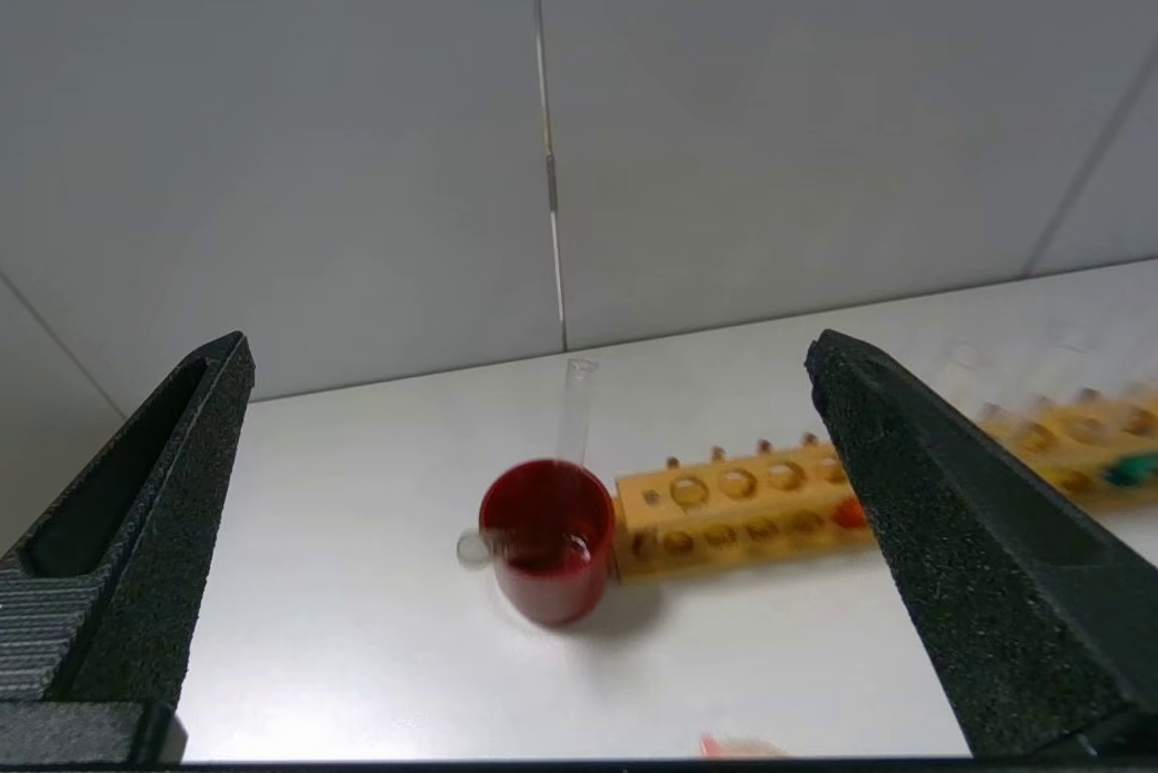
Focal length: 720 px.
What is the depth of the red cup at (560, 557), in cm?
47.3
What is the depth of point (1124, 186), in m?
0.537
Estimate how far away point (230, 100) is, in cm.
45.1
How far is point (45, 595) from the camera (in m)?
0.072
